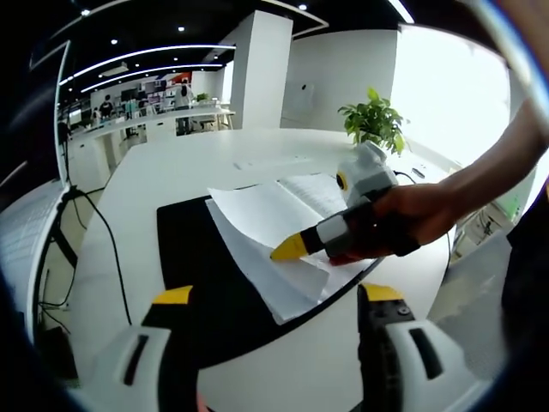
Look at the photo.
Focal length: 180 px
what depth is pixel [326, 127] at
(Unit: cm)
around 284.1 cm

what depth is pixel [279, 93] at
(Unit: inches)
around 104.5 in

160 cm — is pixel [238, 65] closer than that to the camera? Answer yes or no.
no

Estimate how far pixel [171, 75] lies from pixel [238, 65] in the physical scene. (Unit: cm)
around 457.7 cm

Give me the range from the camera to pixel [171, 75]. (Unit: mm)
around 4450 mm

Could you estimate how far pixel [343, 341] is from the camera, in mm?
around 159 mm

